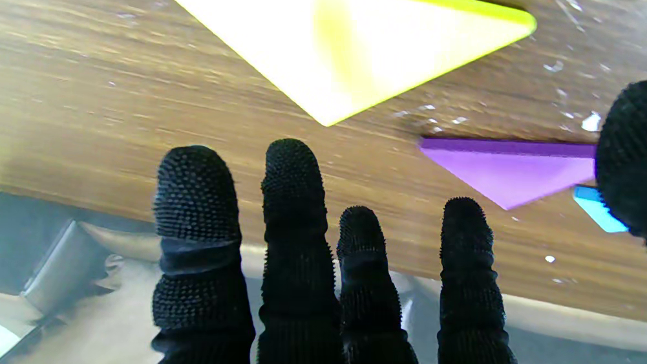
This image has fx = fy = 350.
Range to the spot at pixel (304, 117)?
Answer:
~18.0 cm
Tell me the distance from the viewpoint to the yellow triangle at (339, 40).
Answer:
~13.0 cm
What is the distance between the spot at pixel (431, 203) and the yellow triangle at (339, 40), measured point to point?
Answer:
~12.5 cm
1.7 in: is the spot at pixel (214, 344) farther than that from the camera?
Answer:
yes
